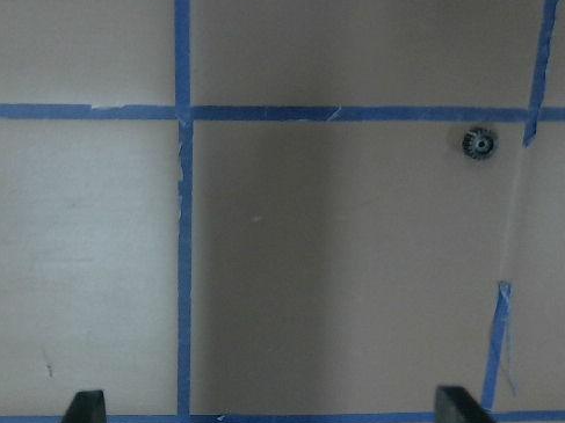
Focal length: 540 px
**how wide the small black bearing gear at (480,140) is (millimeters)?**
25 millimeters

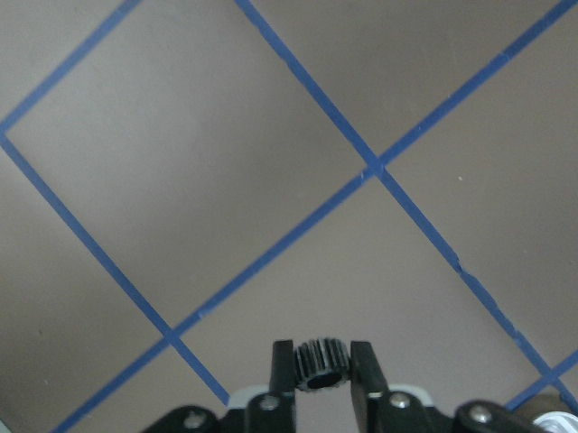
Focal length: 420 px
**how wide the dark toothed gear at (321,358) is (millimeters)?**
18 millimeters

